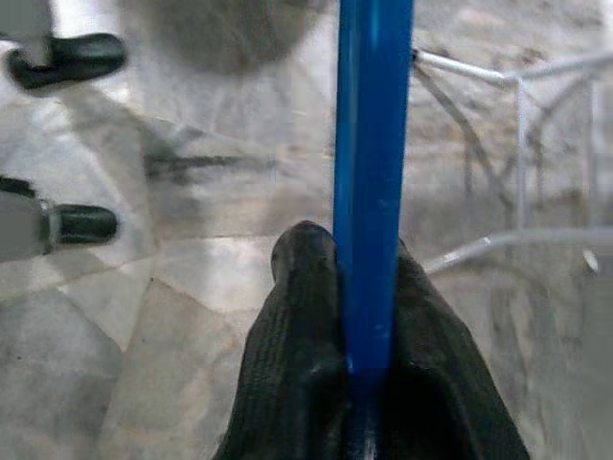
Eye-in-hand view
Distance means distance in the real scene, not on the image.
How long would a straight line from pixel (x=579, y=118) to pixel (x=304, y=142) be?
72.7 cm
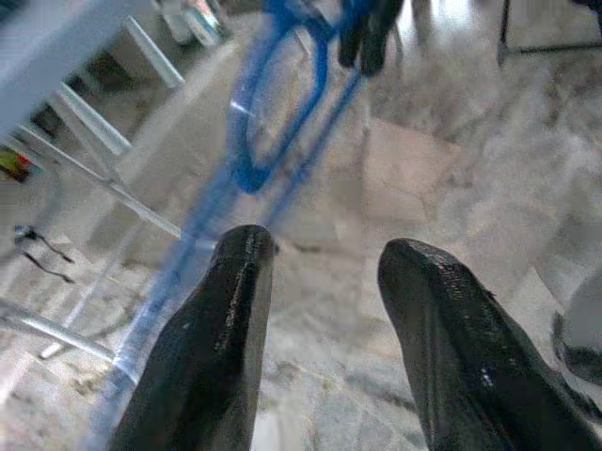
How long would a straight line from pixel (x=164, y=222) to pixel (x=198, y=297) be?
94.9 cm
